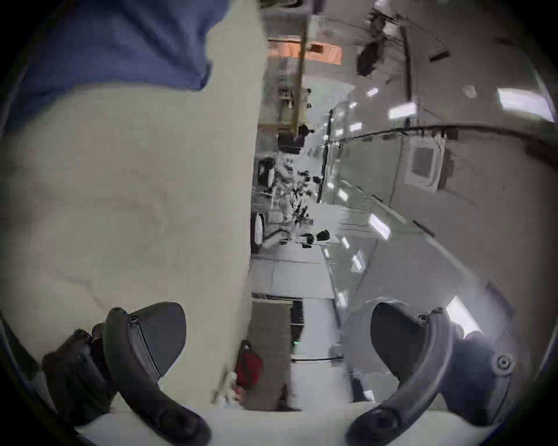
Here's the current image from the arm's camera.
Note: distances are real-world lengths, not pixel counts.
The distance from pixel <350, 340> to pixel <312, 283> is 1.93m.
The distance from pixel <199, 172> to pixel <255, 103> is 0.67m.
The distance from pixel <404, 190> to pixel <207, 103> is 6.63m.
